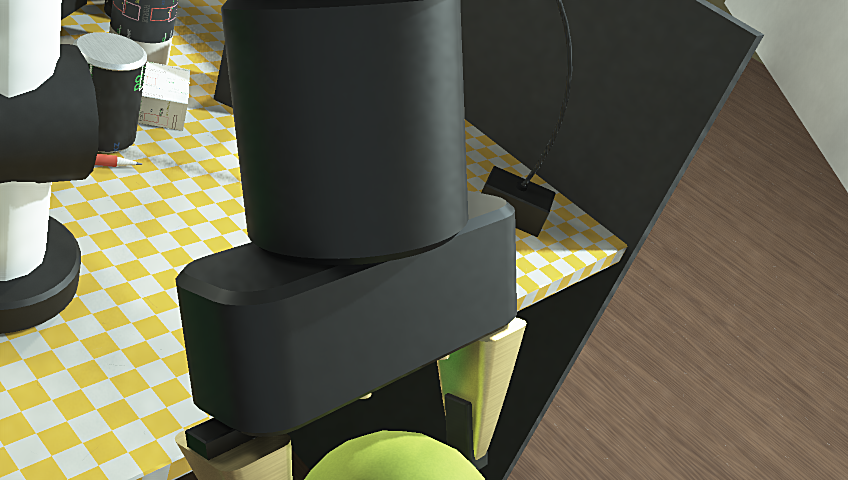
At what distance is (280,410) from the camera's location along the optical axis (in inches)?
9.48

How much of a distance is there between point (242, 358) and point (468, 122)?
1.08 m

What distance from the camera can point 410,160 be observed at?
0.790 ft

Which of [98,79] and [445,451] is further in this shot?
[98,79]

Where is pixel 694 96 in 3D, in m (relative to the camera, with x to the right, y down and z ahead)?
(0.317, -0.168, 1.048)

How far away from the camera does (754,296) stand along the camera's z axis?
288.5 centimetres

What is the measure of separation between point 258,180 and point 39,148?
0.48m

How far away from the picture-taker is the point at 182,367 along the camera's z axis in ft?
2.52

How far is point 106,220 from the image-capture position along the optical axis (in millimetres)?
884

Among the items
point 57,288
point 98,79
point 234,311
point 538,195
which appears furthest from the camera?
point 538,195

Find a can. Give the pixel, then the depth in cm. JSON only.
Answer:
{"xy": [115, 86], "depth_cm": 91.8}

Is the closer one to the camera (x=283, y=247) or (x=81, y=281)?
(x=283, y=247)

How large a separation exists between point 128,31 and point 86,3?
0.566 feet

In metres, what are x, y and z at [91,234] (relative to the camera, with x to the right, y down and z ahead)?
(-0.321, -0.005, 0.862)

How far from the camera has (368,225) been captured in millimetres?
242

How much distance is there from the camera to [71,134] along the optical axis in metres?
0.67

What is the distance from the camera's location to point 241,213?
0.96 meters

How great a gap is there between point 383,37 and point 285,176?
46mm
